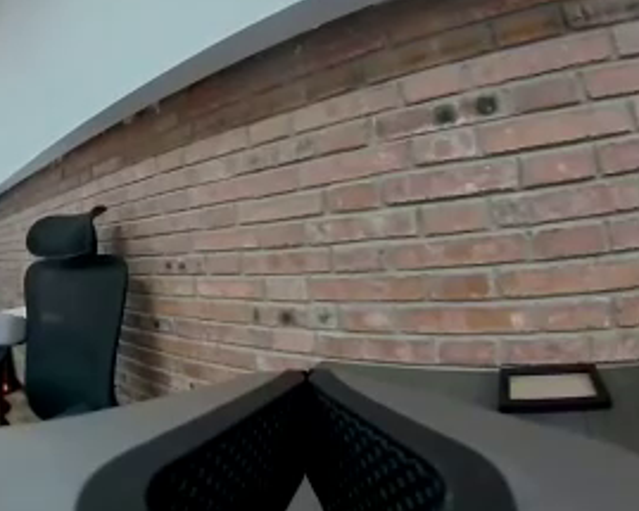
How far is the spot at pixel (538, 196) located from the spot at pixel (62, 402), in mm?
1336 millimeters.
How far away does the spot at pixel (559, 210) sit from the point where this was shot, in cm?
48.4 centimeters.
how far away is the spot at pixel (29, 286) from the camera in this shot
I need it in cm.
105.6 centimeters.
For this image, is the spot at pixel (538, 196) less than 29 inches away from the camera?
Yes.
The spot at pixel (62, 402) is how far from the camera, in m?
0.947 meters.
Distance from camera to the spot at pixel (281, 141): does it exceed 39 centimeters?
Yes.
